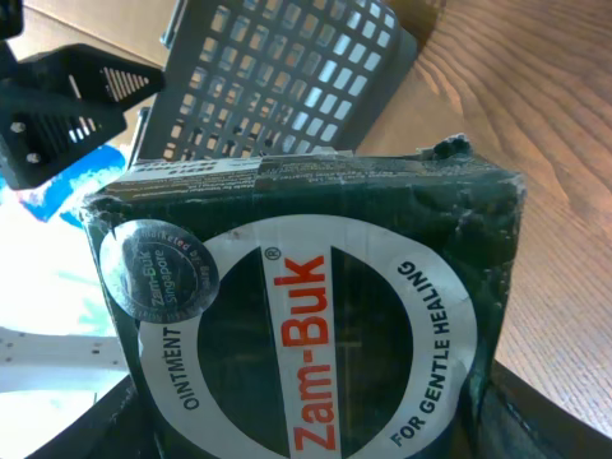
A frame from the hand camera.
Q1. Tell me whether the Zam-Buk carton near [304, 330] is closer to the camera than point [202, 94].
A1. yes

